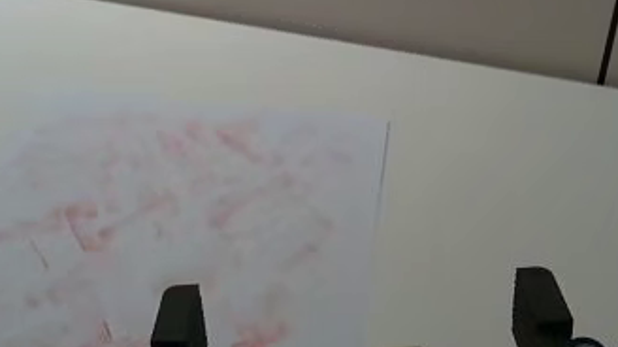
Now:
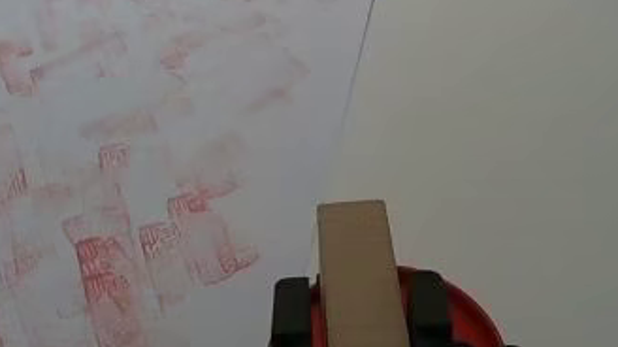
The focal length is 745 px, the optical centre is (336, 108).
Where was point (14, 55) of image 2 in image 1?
[82, 217]
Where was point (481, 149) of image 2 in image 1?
[486, 294]
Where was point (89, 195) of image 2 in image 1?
hidden
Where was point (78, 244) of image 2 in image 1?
out of view
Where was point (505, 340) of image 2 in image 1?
out of view
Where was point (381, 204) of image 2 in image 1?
out of view
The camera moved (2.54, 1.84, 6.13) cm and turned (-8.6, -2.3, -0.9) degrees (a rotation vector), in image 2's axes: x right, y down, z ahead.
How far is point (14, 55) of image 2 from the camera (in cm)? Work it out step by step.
Same point in image 1: (82, 217)
Lens distortion: small
With the camera's turn undone = (82, 217) rotated by (8.6, 2.3, 0.9) degrees = (117, 100)
Disparity in x = 117 − 14 = 103 px
Pixels from centre = 117 − 336 = -219 px
Depth = (focal length × move right − pixels from centre × move ahead) ÷ disparity = (745 × 2.54 − (-219) × 6.13) ÷ 103 = (1892.3 − (-1342.47)) ÷ 103 = 3234.77 ÷ 103 = 31.4 cm
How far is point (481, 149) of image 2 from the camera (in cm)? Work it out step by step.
Same point in image 1: (486, 294)
Lens distortion: small
With the camera's turn undone = (486, 294) rotated by (8.6, 2.3, 0.9) degrees = (511, 182)
Disparity in y = 182 − 149 = 33 px
Pixels from centre = 182 − 108 = 74 px
Depth = (focal length × move down − pixels from centre × move ahead) ÷ disparity = (745 × 1.84 − 74 × 6.13) ÷ 33 = (1370.8 − 453.62) ÷ 33 = 917.18 ÷ 33 = 27.8 cm
